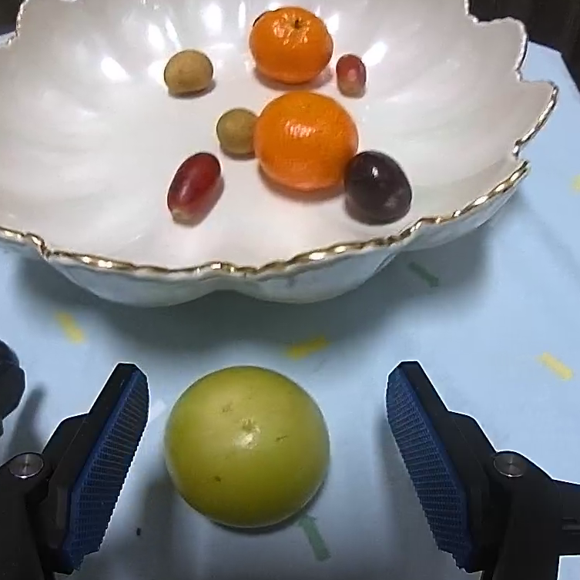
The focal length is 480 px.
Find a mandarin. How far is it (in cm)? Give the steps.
Pixel: (304, 134)
Endpoints: (258, 118), (347, 162)
Span in the image = √((347 − 258)² + (162 − 118)²) = 99 px
Real span ≈ 4.3 cm
Distance = focal length × real span ÷ span in the image = 480 × 4.3 ÷ 99 = 20.8 cm
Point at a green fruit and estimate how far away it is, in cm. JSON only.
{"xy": [244, 434], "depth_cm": 11.2}
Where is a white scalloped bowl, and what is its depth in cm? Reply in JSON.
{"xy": [65, 145], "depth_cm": 23.6}
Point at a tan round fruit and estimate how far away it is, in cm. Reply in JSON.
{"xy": [189, 72], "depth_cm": 25.1}
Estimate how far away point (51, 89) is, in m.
0.24
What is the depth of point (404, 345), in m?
0.17
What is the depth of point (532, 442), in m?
0.14
